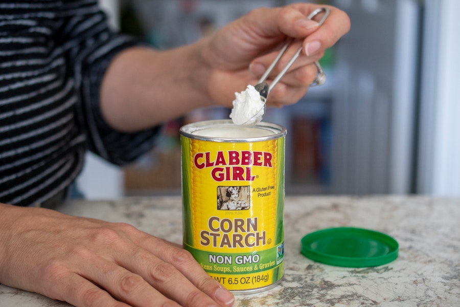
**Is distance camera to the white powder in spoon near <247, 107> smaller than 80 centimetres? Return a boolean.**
True

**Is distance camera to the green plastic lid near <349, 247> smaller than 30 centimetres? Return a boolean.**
False

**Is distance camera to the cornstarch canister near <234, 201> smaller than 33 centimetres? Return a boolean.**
False

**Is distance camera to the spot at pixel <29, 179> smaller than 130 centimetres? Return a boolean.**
True

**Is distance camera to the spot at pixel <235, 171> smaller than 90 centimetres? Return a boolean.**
True

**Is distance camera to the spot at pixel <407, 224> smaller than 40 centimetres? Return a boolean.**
False

